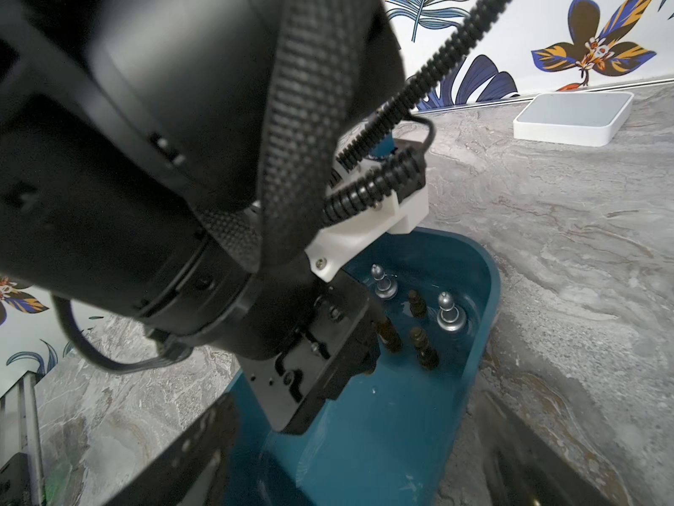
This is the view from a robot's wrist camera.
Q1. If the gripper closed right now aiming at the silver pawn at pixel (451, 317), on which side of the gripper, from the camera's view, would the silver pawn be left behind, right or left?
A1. right

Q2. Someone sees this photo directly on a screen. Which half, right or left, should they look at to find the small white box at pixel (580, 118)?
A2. right

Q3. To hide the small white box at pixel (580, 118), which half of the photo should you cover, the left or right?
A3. right

